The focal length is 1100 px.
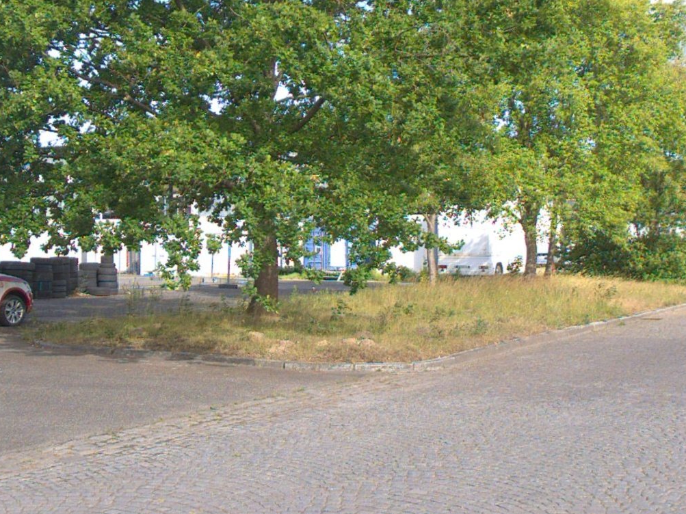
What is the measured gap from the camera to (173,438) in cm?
935

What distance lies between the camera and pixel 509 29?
15615mm

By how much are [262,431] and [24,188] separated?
8.56 metres

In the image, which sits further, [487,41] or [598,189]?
[598,189]

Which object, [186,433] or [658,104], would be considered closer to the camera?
[186,433]

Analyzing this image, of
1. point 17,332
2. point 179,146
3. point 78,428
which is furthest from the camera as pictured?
point 17,332

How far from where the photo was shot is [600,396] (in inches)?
472

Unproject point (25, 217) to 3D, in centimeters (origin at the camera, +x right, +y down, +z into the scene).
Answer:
(-572, -67, 1961)

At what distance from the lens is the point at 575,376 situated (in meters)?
14.2

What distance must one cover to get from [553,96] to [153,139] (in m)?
19.7

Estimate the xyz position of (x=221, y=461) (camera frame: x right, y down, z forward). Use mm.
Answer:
(-905, 1449, 8163)

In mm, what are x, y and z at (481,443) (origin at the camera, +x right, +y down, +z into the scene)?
(1119, 1447, 9078)

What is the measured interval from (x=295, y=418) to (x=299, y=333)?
6.37 metres

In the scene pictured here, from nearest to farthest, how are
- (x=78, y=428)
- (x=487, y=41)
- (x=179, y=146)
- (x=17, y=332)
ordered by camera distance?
(x=78, y=428)
(x=179, y=146)
(x=487, y=41)
(x=17, y=332)

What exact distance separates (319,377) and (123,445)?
17.6 feet

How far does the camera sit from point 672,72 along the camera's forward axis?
39485mm

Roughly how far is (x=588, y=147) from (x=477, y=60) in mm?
16478

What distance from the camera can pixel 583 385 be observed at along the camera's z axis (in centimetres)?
1324

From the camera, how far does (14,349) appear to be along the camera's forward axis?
55.6 ft

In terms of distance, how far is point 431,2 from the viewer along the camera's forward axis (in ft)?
55.3

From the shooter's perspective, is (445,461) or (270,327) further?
(270,327)

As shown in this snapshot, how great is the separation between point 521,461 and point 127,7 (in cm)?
1114

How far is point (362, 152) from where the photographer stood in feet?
58.7
